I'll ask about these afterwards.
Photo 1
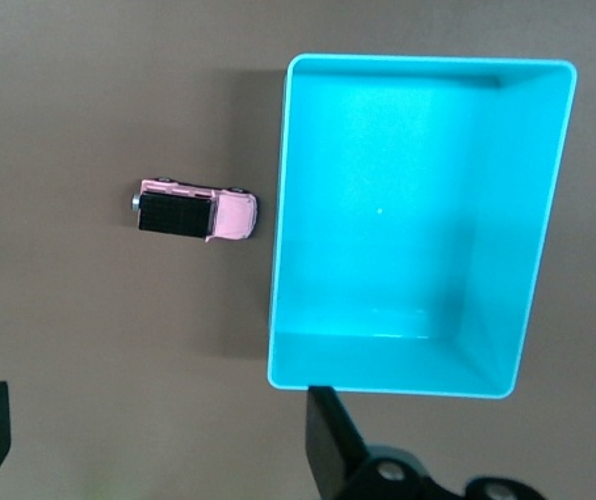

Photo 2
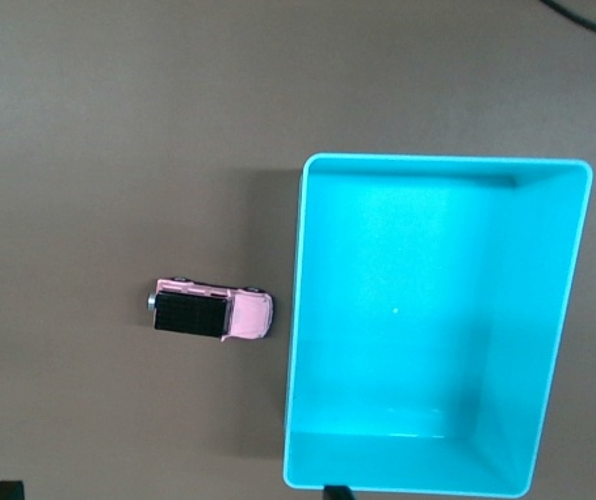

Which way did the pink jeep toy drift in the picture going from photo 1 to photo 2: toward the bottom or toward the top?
toward the bottom

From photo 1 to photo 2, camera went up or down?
up

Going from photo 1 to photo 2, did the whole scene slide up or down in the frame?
down

